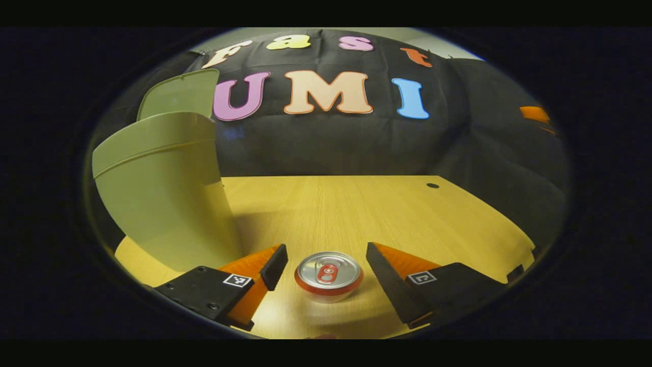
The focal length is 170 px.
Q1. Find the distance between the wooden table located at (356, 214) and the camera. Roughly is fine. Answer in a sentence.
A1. In camera coordinates, the wooden table located at (356, 214) has a depth of 15 inches.

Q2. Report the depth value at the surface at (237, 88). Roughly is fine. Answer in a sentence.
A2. The distance from the camera to the surface at (237, 88) comes out to 20 inches.

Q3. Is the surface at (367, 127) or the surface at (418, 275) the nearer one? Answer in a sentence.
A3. Of the surface at (367, 127) and the surface at (418, 275), nearest the camera position is the surface at (418, 275).

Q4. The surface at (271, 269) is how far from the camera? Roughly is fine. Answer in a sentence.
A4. The picture puts the surface at (271, 269) at a depth of 4 inches.

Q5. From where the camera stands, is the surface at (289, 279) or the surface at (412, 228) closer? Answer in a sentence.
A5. Looking at the surface at (289, 279) and the surface at (412, 228), what sits nearer the lens is the surface at (289, 279).

